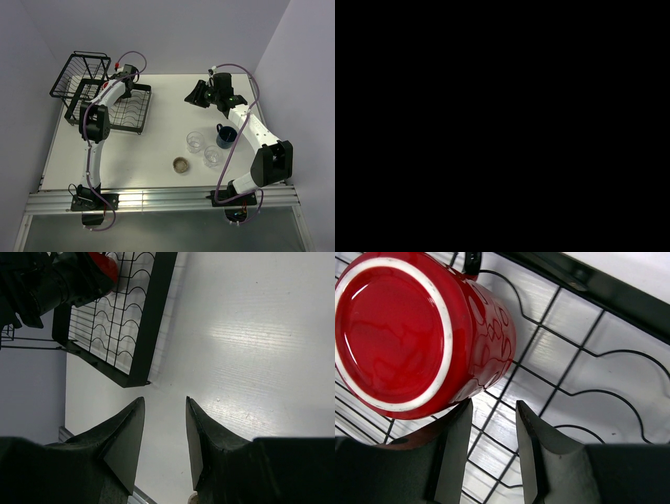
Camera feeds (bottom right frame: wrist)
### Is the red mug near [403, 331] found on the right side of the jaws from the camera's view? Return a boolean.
false

